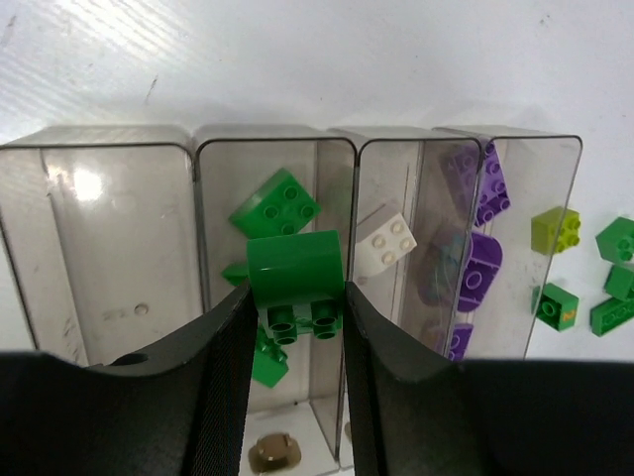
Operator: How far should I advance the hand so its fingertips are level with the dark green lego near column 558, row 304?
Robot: 10.1 cm
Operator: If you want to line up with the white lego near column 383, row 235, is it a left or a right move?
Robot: right
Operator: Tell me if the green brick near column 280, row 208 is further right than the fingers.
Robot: no
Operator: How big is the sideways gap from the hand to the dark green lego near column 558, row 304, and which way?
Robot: right: 22.8 cm
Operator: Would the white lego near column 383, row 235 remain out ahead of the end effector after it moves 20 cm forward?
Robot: no
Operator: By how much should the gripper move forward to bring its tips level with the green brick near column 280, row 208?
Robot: 8.0 cm
